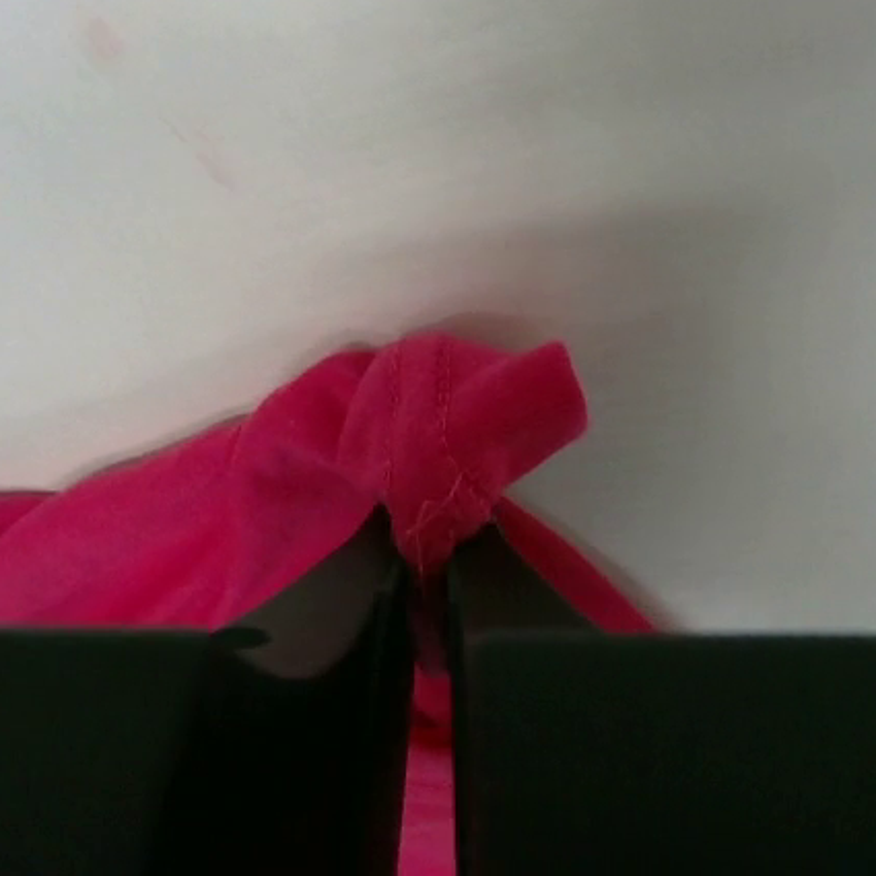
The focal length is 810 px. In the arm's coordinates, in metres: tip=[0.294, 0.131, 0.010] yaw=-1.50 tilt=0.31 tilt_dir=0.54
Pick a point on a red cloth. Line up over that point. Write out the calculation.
Red cloth: pixel (190, 534)
Going straight down, the gripper lands at: (438, 483)
Error right in the image: about -0.045 m
Error up in the image: about -0.009 m
Image right, in the arm's axes = (cos(yaw), sin(yaw)) = (cos(-1.50), sin(-1.50)) = (0.071, -0.997)
Image up, in the arm's axes = (-sin(yaw), cos(yaw)) = (0.997, 0.071)
Move = error right * image right + error up * image up = -0.045 * (0.071, -0.997) + (-0.009) * (0.997, 0.071) = (-0.012, 0.044) m
Goal = tip + move = (0.294, 0.131) + (-0.012, 0.044) = (0.282, 0.175) m
Length of the move = sqrt((-0.012)^2 + 0.044^2) = 0.046 m
Lined up before moving (within 0.02 m)? 0.046 >= 0.02, so no
